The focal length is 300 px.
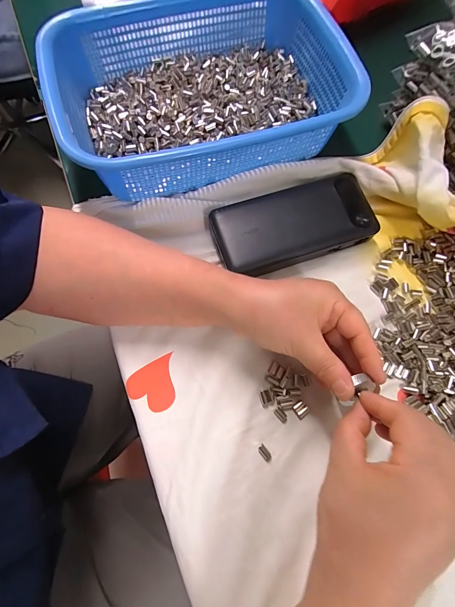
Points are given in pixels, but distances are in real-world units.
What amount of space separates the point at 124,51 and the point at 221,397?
1.277ft

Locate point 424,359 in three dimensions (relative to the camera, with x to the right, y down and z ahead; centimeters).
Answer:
(17.3, 4.9, 26.0)

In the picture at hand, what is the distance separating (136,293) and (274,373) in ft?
0.442

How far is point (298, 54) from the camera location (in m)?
0.343

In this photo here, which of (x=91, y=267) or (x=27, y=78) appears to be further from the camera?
(x=27, y=78)

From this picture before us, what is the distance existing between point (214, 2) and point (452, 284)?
1.267ft

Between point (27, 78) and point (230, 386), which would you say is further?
point (27, 78)

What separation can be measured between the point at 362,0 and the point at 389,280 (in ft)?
1.243

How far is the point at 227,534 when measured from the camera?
0.225m

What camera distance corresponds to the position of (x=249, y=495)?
0.232m

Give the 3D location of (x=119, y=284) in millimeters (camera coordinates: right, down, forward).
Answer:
(-82, -15, 225)

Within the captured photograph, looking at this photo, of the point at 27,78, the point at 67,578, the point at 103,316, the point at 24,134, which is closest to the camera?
the point at 103,316

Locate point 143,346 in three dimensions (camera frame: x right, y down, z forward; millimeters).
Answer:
(-76, 39, 267)

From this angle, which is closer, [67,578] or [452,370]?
[452,370]

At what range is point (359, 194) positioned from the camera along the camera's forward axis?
28.9 cm

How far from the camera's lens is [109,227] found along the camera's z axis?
243mm

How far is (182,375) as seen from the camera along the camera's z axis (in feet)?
0.848

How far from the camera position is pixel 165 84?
0.331 m

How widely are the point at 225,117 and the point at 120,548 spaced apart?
51.0cm

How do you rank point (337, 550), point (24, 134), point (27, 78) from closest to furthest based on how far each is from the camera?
point (337, 550)
point (27, 78)
point (24, 134)

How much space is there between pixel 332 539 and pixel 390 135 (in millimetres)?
344

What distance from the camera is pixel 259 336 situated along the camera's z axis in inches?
8.77

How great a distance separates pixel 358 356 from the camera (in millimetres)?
216
